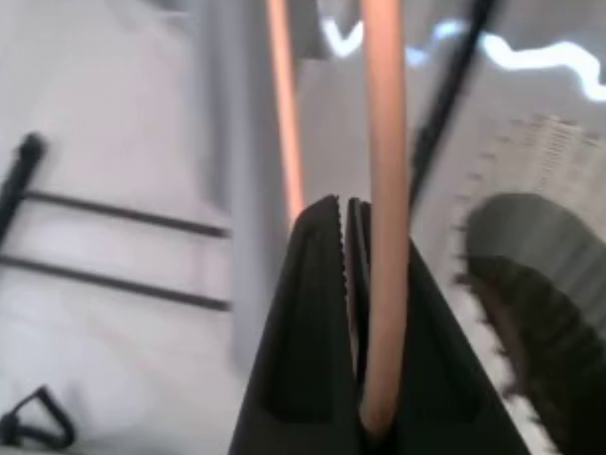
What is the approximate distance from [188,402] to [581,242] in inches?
27.07

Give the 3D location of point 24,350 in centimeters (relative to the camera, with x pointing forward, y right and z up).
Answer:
(112.8, -49.4, -21.8)

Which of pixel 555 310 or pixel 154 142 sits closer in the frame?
pixel 555 310

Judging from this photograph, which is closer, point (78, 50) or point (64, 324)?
point (64, 324)

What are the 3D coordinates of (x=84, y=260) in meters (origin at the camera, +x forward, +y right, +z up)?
(1.211, -0.414, -0.063)

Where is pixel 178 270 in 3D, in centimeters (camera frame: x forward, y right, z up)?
(121.4, -23.6, -8.1)

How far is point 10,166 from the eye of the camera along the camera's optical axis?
1263mm

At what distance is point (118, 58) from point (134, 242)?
0.46m

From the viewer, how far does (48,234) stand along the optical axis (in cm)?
123.3

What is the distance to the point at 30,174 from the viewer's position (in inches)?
50.71

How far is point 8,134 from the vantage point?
4.361 ft

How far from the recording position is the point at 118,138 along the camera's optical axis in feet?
4.40

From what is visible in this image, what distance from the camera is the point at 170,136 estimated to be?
1.35m

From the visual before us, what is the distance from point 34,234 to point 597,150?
985mm

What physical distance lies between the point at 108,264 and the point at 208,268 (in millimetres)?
189

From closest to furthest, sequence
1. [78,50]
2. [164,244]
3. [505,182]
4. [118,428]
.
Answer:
[505,182], [118,428], [164,244], [78,50]

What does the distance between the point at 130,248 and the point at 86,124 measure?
0.31 metres

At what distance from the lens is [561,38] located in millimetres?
1433

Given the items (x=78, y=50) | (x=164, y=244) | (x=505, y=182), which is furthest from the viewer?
(x=78, y=50)

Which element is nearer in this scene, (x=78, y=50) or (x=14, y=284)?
(x=14, y=284)

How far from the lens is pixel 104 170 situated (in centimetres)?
130.4

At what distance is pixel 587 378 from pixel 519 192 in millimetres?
334

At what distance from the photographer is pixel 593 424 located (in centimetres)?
100.6
